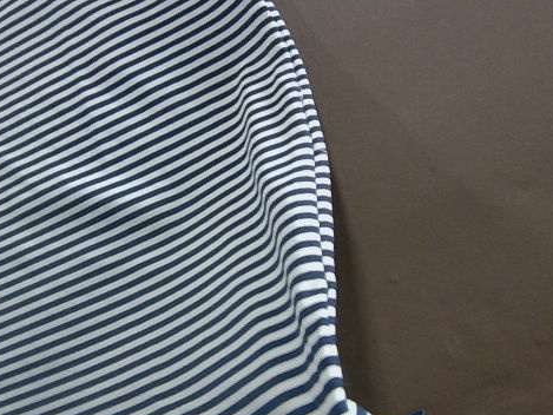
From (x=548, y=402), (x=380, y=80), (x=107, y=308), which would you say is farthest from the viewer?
(x=107, y=308)

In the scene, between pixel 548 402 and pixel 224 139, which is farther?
pixel 224 139

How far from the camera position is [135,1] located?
29.4 centimetres

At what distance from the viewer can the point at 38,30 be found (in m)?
0.310

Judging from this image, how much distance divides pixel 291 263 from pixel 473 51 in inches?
4.89

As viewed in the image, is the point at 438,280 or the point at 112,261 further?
the point at 112,261

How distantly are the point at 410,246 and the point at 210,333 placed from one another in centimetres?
9.7

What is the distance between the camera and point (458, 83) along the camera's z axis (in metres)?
0.238

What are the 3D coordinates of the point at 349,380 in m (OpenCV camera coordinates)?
(0.032, 0.075, 0.237)

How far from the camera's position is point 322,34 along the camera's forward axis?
26.0 centimetres

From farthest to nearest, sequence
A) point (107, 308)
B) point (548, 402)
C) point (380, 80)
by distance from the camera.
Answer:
point (107, 308)
point (380, 80)
point (548, 402)

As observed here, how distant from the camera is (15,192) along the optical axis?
29.5cm

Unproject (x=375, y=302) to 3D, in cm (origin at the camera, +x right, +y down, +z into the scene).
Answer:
(4.3, 4.2, 23.7)

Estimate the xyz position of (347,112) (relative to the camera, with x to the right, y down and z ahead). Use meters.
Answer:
(0.033, -0.044, 0.251)

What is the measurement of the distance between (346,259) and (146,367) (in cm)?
10.5

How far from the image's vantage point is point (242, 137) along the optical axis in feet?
0.854

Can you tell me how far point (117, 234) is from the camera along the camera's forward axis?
0.905 ft

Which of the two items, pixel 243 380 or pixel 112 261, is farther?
pixel 112 261

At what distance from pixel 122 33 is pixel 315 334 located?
191 mm

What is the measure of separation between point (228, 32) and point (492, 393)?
0.205 m

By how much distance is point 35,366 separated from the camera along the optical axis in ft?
0.911

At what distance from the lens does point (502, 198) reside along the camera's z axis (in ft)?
0.744

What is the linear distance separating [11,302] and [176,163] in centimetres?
11.2
